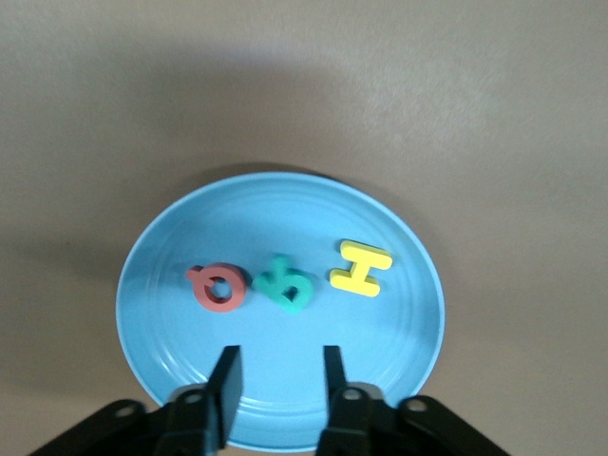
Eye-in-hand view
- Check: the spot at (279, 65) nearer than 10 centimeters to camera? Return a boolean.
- false
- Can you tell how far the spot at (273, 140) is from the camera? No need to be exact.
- Looks like 21 centimeters.
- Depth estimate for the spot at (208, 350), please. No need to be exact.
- The camera is 25 centimeters from the spot at (208, 350).
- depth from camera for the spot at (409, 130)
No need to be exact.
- The spot at (409, 130) sits about 21 centimeters away.
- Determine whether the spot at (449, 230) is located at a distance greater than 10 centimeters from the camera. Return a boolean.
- true
